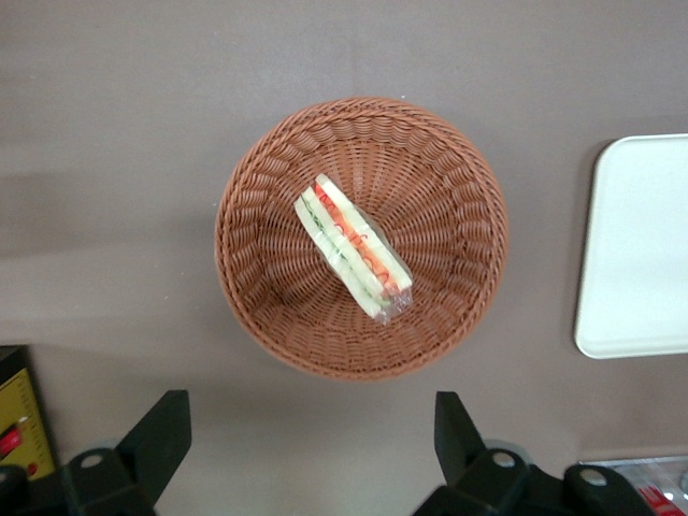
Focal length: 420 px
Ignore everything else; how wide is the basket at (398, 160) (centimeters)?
28.8 centimeters

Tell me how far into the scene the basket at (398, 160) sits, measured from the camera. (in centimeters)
43.3 centimeters

